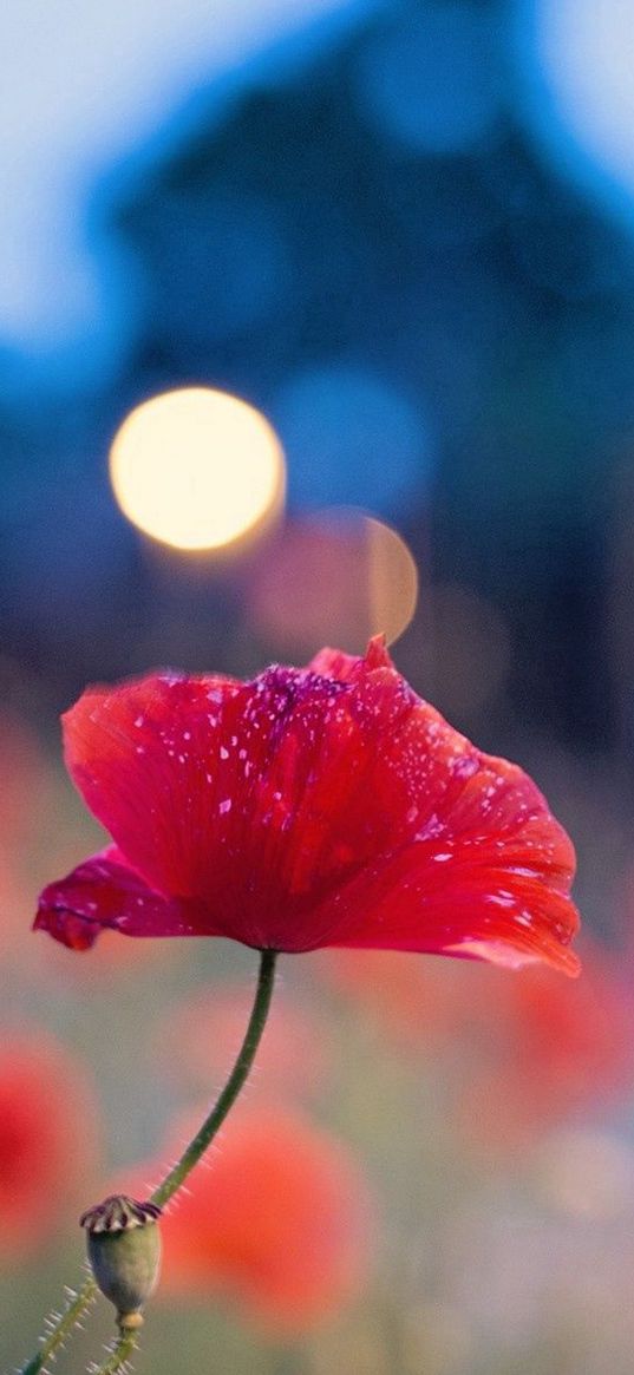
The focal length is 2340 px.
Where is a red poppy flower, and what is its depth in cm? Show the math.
Location: (308, 822)
Edges: (77, 784), (573, 863)
Size in pixels = √((573 − 77)² + (863 − 784)²) = 502 px
Real size ≈ 7.2 cm
Distance from the camera = focal length × real size ÷ size in pixels = 2340 × 7.2 ÷ 502 = 33.6 cm
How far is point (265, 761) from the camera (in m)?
0.33
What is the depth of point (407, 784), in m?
0.33
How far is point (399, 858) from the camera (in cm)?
33.2
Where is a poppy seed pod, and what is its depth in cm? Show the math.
Location: (124, 1252)
Edges: (117, 1193), (132, 1327)
Size in pixels = √((132 − 117)² + (1327 − 1193)²) = 135 px
Real size ≈ 1.7 cm
Distance from the camera = focal length × real size ÷ size in pixels = 2340 × 1.7 ÷ 135 = 29.5 cm
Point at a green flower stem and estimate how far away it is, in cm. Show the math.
Location: (230, 1085)
Edges: (161, 1206), (274, 950)
Size in pixels = √((274 − 161)² + (1206 − 950)²) = 280 px
Real size ≈ 3.5 cm
Distance from the camera = focal length × real size ÷ size in pixels = 2340 × 3.5 ÷ 280 = 29.2 cm
